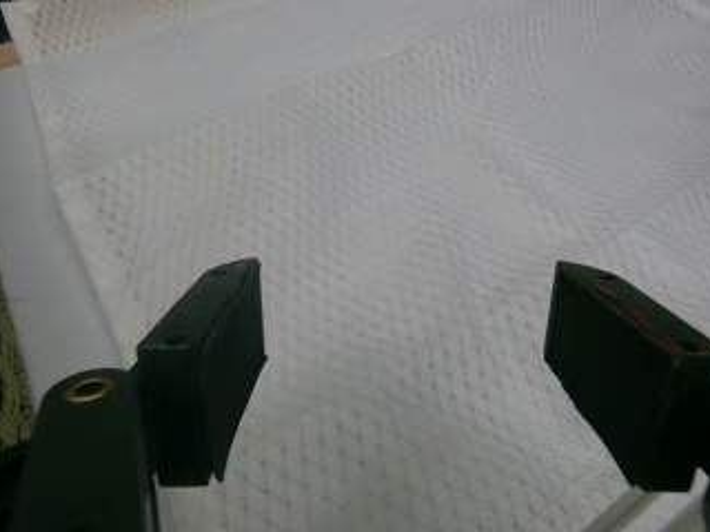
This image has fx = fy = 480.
the spot at pixel 569,311 depth (from camera)	9.0cm
the spot at pixel 120,287 depth (from camera)	19.5cm
the spot at pixel 313,499 depth (from camera)	14.7cm
